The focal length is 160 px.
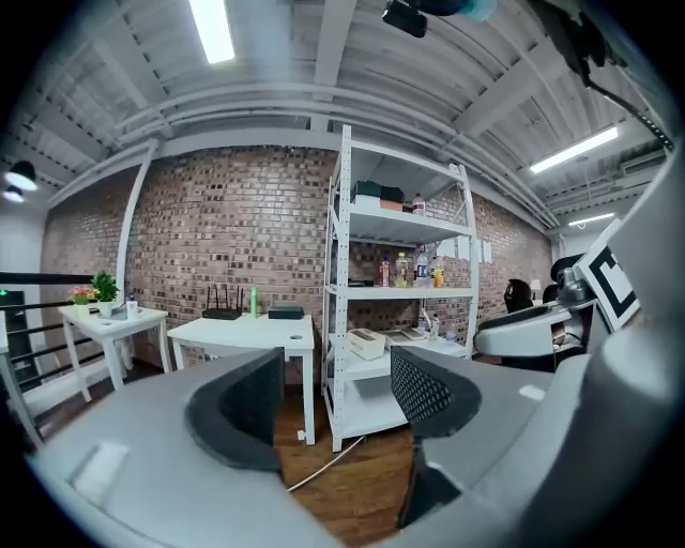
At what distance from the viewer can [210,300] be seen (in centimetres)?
112.8

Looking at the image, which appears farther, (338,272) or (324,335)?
(324,335)

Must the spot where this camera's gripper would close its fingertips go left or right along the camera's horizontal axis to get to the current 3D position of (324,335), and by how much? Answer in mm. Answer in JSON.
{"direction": "left", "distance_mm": 158}

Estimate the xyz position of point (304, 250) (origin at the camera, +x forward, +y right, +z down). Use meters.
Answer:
(1.326, -0.323, -0.167)

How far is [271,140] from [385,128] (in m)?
1.143

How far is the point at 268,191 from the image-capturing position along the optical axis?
1277 millimetres

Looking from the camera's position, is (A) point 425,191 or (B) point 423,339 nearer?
(B) point 423,339

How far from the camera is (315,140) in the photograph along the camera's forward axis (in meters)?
1.381

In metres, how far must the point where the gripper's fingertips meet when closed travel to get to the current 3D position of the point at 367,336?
0.884

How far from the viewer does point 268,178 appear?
1279 millimetres

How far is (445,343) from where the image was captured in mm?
1030

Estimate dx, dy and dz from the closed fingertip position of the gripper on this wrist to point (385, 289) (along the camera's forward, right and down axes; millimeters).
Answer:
(674, 204, 39)

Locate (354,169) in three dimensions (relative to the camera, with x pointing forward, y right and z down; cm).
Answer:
(103.1, 8.2, -71.5)

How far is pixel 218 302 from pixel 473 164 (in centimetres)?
321.6

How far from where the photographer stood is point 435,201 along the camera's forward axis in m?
1.667

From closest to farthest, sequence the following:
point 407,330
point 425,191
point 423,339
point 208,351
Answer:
point 208,351, point 423,339, point 407,330, point 425,191

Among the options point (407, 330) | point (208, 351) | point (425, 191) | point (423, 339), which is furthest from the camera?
point (425, 191)

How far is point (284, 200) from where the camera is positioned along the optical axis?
130.6 centimetres

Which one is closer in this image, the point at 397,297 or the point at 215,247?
the point at 397,297

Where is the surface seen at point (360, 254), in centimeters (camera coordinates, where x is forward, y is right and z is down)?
(142.4, 15.1, -14.9)

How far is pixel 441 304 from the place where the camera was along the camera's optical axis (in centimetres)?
160.1

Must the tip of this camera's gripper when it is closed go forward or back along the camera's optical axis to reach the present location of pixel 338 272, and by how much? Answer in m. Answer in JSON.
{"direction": "forward", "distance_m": 0.623}

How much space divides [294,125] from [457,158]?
1.911 meters

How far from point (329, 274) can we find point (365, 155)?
0.890 meters

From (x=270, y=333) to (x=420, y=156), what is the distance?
2398 millimetres

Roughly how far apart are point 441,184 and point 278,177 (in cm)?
139.2

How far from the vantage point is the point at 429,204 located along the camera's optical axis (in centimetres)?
164.3
